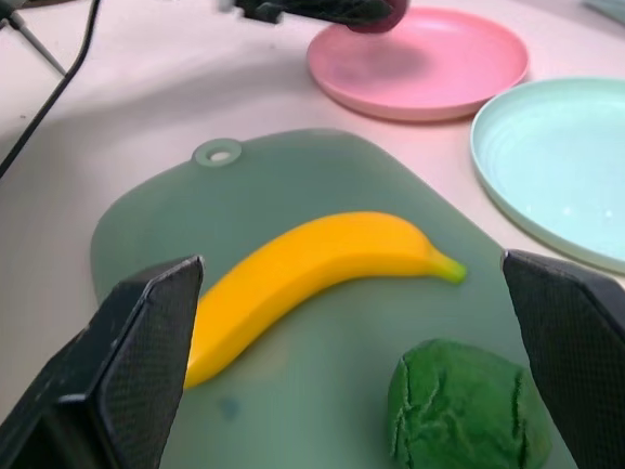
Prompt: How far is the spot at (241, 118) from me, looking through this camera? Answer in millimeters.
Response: ~358 millimeters

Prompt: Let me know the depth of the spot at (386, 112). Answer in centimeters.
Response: ~33.5 centimeters

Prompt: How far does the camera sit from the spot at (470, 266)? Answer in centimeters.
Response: ~23.4 centimeters

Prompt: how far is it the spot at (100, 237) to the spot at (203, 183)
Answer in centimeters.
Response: ~7.5 centimeters

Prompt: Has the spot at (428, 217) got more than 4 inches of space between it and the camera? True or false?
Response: True

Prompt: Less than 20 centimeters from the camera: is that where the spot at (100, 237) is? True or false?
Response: False

